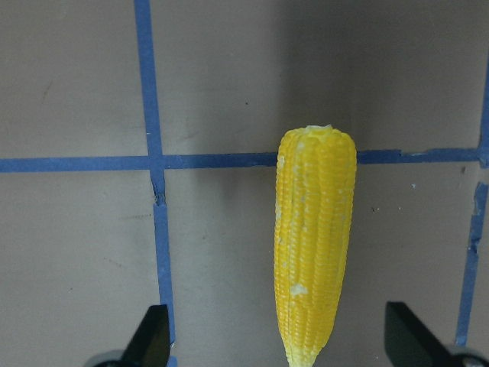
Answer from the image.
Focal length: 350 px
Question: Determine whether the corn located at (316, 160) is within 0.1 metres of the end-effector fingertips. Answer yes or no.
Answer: Yes.

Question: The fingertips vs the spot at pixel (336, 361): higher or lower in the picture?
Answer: Higher.

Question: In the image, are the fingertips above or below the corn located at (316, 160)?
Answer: Below.

